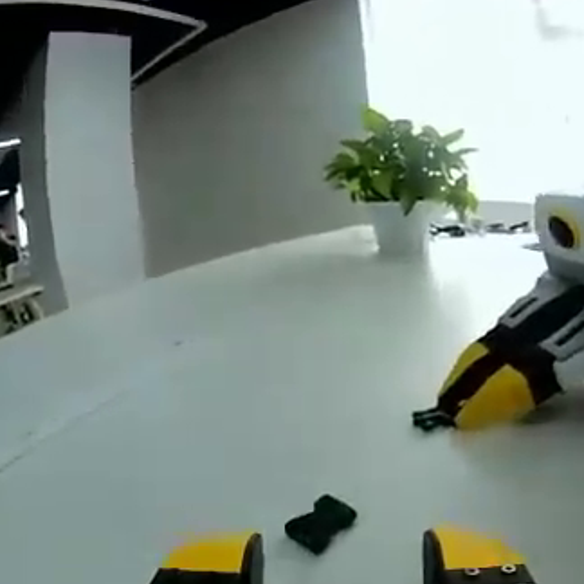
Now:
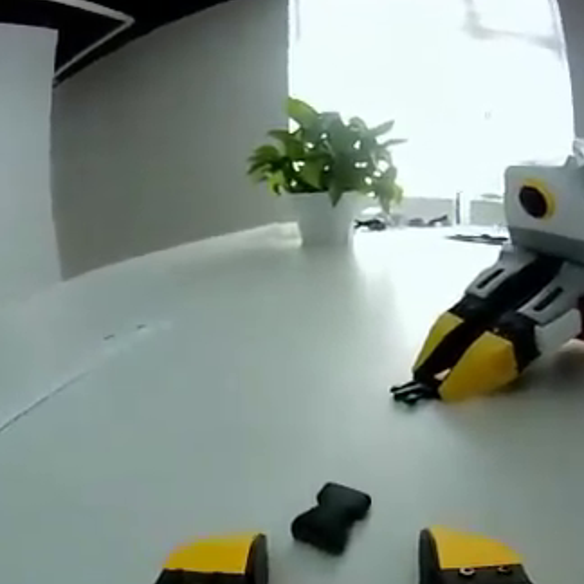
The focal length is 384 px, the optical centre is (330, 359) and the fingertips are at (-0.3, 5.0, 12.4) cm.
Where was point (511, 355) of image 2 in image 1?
[526, 390]
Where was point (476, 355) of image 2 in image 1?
[494, 388]
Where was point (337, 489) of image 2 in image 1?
[330, 501]
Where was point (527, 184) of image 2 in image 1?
[554, 214]
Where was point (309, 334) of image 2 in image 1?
[361, 349]
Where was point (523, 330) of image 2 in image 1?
[543, 365]
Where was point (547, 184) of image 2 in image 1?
[573, 214]
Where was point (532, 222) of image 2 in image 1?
[562, 252]
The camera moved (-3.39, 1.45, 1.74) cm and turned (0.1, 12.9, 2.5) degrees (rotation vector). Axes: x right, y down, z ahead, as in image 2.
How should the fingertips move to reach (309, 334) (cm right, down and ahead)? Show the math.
Match in image 1: (361, 349)
Lens distortion: small
With the camera's turn undone = (361, 349) rotated by (-0.1, -12.9, -2.5) degrees = (274, 350)
Disparity in x = 274 - 309 = -35 px
Pixels from centre = 274 - 330 = -56 px
Depth = (focal length * move right - pixels from centre * move ahead) / disparity = (384 * (-3.39) - (-56) * 1.74) / (-35) = (-1301.76 - (-97.44)) / (-35) = -1204.32 / (-35) = 34.4 cm
Right of the camera = (x - centre x) * depth / focal length = (309 - 330) * 34.4 / 384 = -1.9 cm
Down from the camera = (y - centre y) * depth / focal length = (334 - 359) * 34.4 / 384 = -2.2 cm
From the fingertips = (right, down, depth) - fingertips = (-1.9, -2.2, 34.4) - (-0.3, 5.0, 12.4) = (-1.6, -7.2, 22.0) cm
Between the fingers? no
